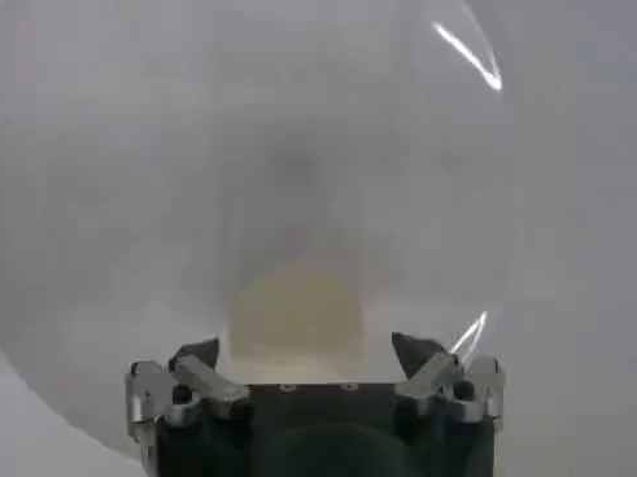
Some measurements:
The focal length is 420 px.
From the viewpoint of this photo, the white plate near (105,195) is 212 mm away.
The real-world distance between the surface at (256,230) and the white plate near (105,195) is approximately 82 mm.
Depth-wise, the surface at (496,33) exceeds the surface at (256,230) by 47 mm.
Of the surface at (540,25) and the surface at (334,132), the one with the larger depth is the surface at (540,25).
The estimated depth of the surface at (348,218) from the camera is 258 mm.
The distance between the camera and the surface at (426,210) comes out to 271 mm.
